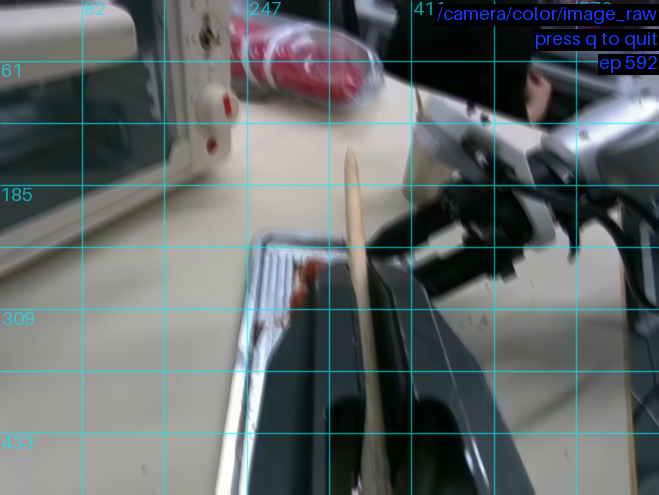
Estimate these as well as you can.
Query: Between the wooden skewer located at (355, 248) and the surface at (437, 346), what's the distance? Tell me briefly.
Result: I get 3.9 centimetres.
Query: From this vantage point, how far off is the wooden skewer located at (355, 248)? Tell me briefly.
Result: Depth: 10.0 centimetres.
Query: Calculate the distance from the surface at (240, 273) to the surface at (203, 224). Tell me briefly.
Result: About 6.6 centimetres apart.
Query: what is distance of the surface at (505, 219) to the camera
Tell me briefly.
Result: The depth is 23.6 centimetres.
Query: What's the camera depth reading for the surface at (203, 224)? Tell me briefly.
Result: The depth is 35.2 centimetres.
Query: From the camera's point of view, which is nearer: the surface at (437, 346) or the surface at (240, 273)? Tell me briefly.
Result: Pretty sure it's the surface at (437, 346).
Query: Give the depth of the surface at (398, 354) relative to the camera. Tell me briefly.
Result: Roughly 6.5 centimetres.
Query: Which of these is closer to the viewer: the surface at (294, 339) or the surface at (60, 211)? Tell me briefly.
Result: The surface at (294, 339) is nearer the lens.
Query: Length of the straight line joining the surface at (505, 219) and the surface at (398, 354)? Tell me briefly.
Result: 19.8 centimetres
